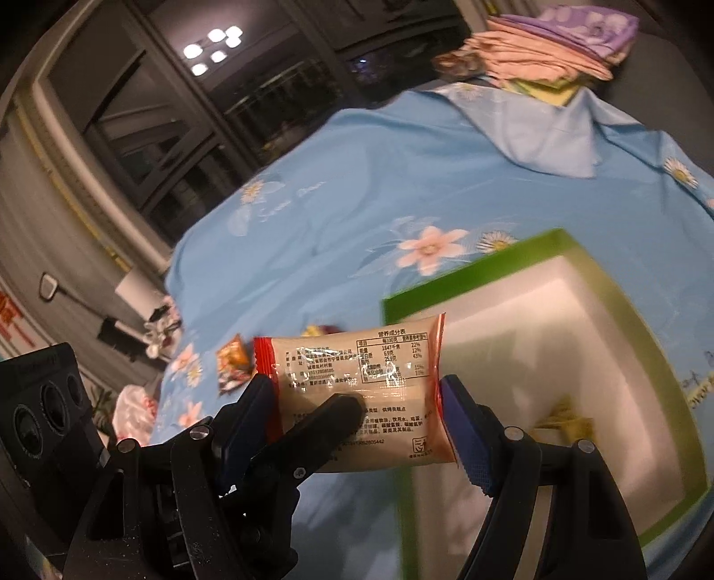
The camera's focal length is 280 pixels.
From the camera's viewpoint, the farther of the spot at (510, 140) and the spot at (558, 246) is the spot at (510, 140).
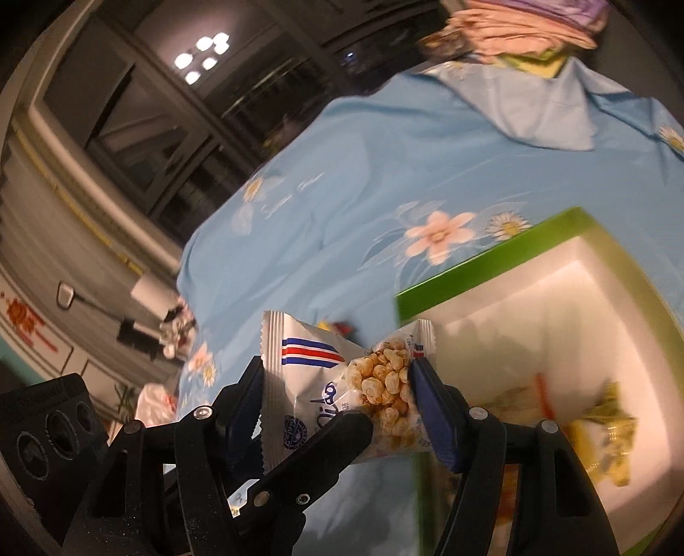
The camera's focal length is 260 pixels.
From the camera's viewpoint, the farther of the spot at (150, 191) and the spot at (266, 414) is the spot at (150, 191).
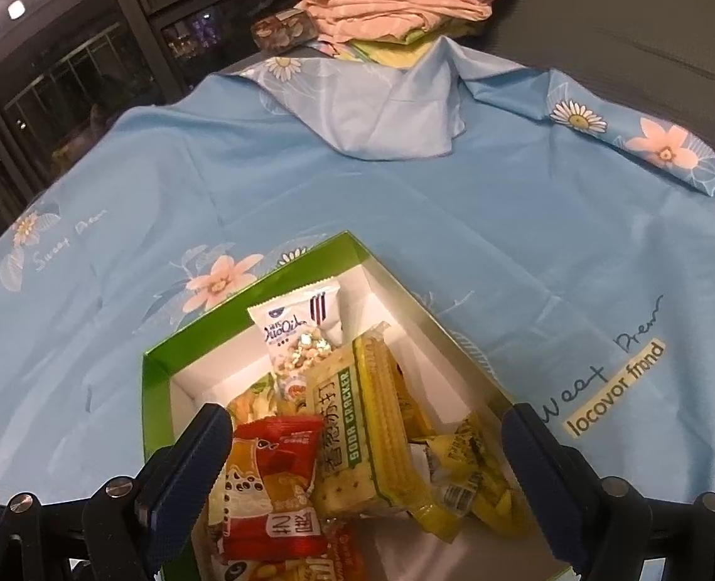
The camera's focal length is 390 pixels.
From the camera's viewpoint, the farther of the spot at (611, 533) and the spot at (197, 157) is the spot at (197, 157).
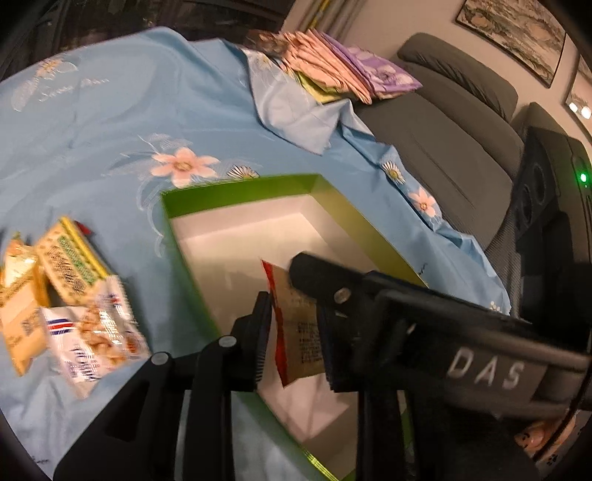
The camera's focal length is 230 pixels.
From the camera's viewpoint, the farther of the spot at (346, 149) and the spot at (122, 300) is the spot at (346, 149).
